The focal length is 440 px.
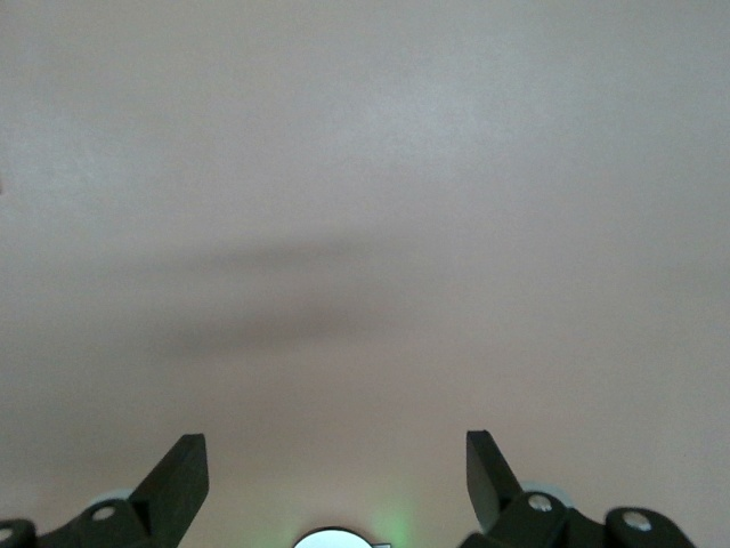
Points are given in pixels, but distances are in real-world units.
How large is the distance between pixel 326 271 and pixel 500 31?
36.3 cm

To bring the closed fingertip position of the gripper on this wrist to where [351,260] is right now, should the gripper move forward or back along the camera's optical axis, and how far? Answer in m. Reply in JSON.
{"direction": "forward", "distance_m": 0.425}

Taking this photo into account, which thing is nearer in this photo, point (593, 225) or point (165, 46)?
point (165, 46)

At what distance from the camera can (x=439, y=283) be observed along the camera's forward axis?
0.595m

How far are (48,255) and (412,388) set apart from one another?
0.529m

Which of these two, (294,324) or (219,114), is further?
(294,324)

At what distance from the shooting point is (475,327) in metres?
0.609

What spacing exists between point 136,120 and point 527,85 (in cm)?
48.7

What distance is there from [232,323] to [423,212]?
30.1cm

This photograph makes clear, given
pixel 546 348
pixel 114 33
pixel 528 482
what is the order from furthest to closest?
pixel 528 482
pixel 546 348
pixel 114 33

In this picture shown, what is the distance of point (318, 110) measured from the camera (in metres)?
0.544

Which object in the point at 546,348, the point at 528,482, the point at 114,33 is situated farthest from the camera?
the point at 528,482

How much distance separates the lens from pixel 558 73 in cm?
53.4

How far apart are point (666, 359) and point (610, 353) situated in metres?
0.082

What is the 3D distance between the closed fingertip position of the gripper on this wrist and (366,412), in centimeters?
49.6

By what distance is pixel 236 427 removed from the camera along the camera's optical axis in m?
0.646

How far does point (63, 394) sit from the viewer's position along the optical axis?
2.081 ft

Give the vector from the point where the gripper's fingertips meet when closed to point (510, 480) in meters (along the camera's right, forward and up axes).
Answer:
(0.049, -0.048, 0.006)

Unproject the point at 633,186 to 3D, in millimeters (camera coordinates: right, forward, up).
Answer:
(343, 565, 115)

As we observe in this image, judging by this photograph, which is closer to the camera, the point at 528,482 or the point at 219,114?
the point at 219,114

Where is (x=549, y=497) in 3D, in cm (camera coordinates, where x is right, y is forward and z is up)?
(4.4, 10.5, -5.3)

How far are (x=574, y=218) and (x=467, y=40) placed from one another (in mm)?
261

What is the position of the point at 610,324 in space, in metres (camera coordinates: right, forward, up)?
(0.337, 0.608, -0.068)

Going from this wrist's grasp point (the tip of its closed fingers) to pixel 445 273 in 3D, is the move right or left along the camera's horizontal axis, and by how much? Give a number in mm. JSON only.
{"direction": "right", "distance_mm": 115}

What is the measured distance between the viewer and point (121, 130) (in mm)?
550

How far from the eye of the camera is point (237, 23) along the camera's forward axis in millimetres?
522

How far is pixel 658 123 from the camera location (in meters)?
0.547
